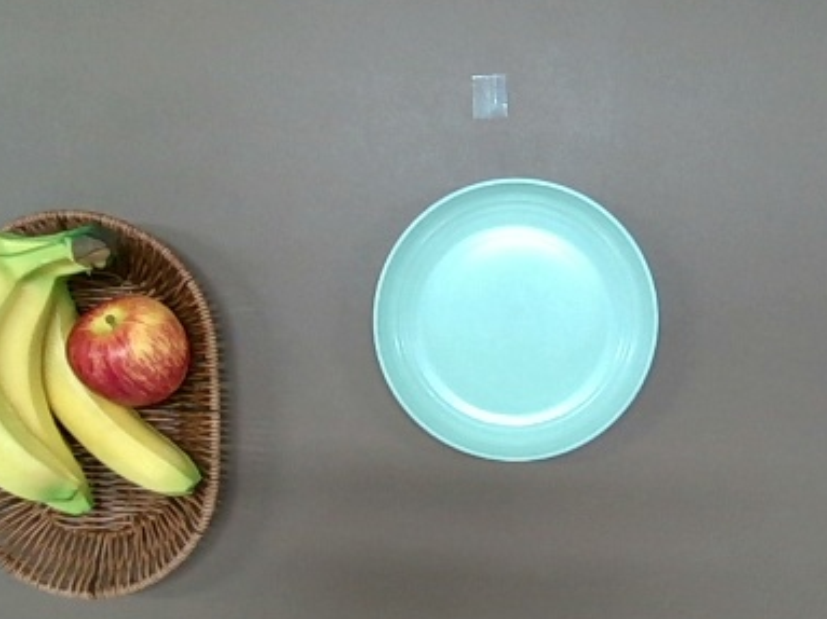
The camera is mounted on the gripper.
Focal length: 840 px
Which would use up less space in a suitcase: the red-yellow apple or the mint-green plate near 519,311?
the red-yellow apple
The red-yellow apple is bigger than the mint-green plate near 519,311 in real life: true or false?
false
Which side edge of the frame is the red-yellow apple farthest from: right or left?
right
